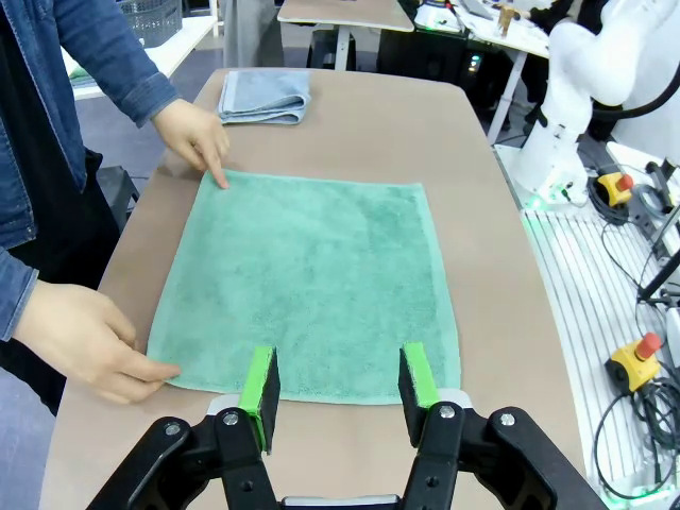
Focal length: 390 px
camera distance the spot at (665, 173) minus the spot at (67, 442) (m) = 0.47
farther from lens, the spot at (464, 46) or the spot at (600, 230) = spot at (464, 46)
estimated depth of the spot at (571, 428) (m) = 0.36
